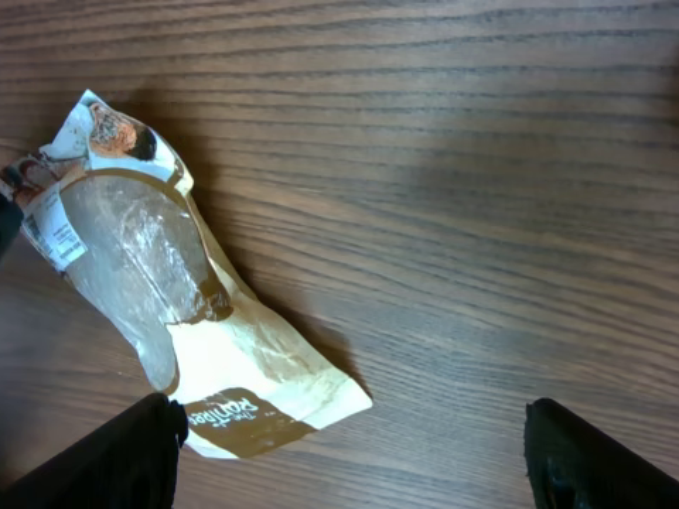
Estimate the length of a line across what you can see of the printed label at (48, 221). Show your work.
Actual span ≈ 3.7 cm
Endpoints: (38, 198), (67, 264)
Span in pixels = √((67 - 38)² + (264 - 198)²) = 72 px
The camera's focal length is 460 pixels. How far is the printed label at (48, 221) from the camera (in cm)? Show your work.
Distance = focal length × actual span / span in pixels = 460 × 3.7 / 72 = 23.6 cm
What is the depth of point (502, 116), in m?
0.189
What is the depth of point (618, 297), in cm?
20.4
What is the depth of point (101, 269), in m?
0.239
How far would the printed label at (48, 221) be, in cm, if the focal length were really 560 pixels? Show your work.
Distance = focal length × actual span / span in pixels = 560 × 3.7 / 72 = 28.8 cm
